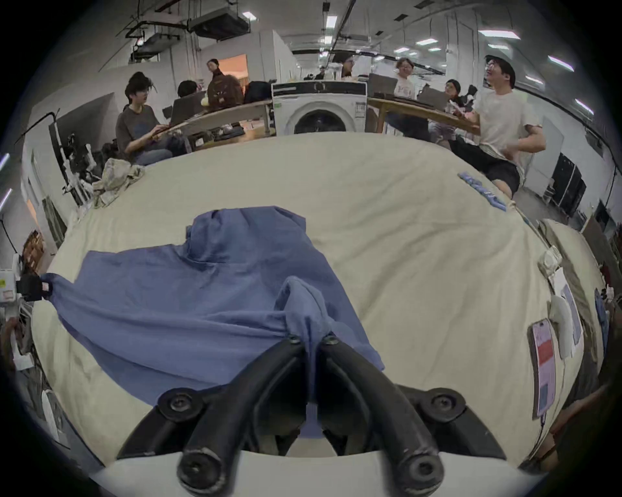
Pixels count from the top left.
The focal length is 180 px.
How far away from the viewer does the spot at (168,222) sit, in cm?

30.2

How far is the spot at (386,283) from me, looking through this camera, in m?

0.198

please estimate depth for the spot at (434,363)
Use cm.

13.3

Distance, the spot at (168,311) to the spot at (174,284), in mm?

39

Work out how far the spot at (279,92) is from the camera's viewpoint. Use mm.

834

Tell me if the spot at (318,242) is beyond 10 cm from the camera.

yes

